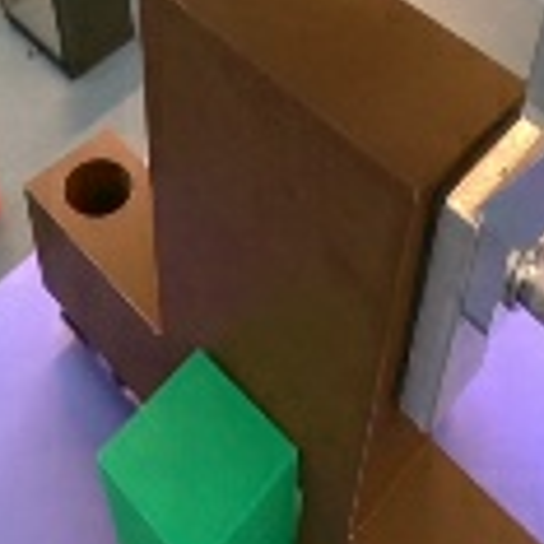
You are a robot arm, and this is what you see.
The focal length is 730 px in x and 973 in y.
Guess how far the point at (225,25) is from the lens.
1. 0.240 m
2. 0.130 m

2. 0.130 m

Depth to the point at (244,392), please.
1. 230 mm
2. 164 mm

2. 164 mm

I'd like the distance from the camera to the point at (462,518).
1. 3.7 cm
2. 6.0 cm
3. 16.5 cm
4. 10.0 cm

3. 16.5 cm

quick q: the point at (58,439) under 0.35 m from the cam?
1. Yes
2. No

1. Yes

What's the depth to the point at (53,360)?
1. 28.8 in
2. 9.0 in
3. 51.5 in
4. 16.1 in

2. 9.0 in

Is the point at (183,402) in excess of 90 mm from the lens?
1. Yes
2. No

1. Yes

